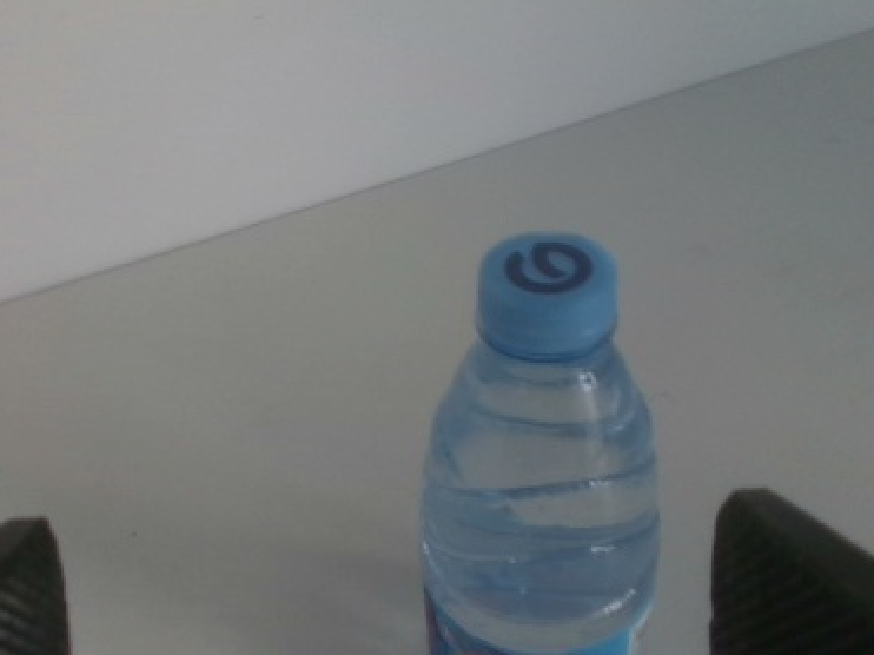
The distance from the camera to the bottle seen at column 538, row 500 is 262 millimetres.
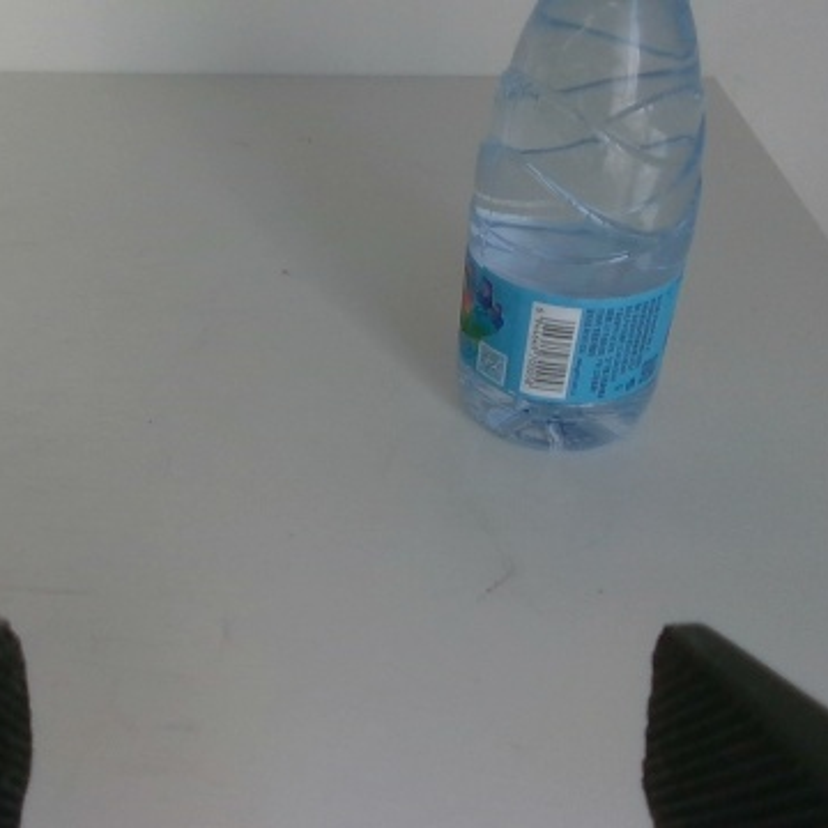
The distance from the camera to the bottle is 293 millimetres.
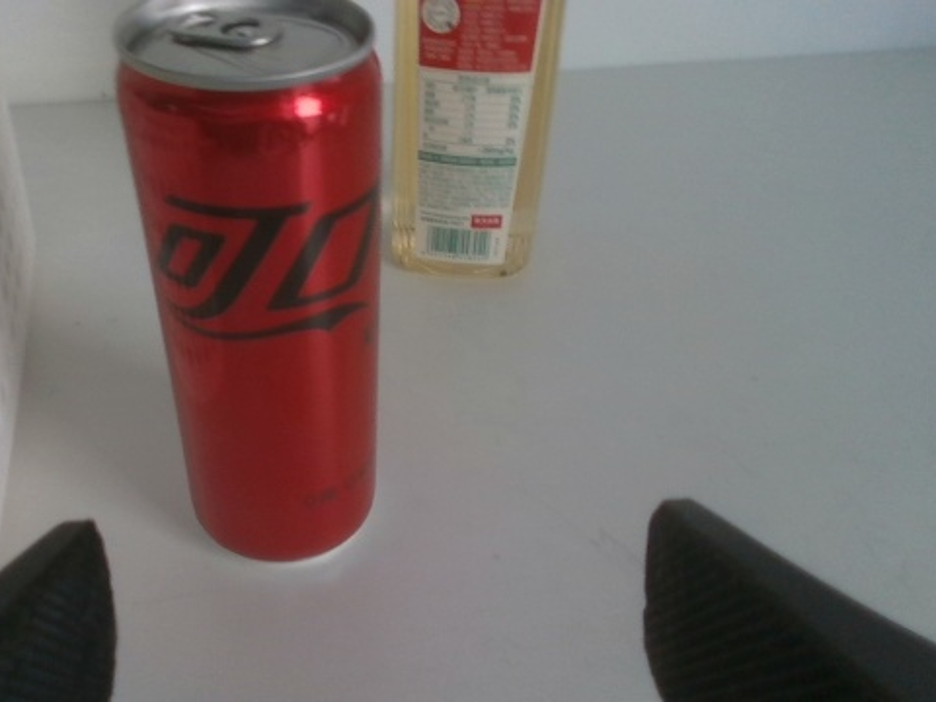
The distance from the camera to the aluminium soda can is 189 millimetres.
